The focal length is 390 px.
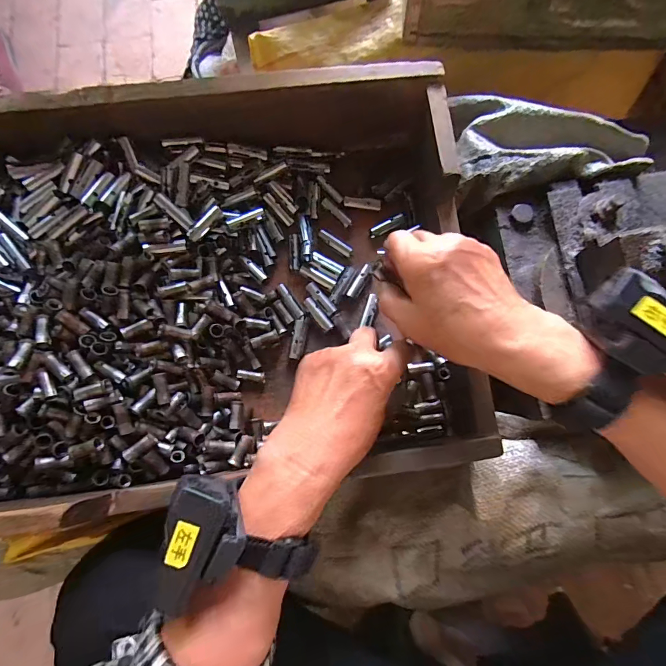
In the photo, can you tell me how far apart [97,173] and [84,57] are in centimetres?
93.5

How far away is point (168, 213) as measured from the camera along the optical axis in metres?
0.338

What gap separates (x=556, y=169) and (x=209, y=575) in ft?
1.353

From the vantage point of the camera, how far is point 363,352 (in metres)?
0.282

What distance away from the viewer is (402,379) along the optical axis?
14.56 inches

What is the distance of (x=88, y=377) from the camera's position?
12.02 inches

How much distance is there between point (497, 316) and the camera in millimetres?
248

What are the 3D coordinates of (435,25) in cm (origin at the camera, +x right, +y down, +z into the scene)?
(11.6, -35.1, 44.7)

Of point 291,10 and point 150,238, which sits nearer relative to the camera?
point 150,238

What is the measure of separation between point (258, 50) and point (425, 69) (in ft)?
0.753

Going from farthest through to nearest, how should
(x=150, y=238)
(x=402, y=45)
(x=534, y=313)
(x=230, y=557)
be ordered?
(x=402, y=45), (x=150, y=238), (x=534, y=313), (x=230, y=557)

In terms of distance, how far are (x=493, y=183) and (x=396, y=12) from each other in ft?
0.912

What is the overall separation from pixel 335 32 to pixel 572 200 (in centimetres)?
35.2

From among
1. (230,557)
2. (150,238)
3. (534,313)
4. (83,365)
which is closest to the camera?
(230,557)

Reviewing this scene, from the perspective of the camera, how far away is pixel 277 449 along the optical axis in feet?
0.870

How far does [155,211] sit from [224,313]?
0.345 ft

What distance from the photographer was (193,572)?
0.220m

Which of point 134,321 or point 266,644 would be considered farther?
point 134,321

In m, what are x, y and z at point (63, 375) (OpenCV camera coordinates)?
(-0.203, 0.032, 0.295)

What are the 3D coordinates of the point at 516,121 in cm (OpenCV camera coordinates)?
(17.4, -20.1, 37.2)

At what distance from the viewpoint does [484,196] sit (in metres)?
0.374

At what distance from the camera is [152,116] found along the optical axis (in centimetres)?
44.4

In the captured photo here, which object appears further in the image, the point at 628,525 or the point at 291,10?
the point at 291,10
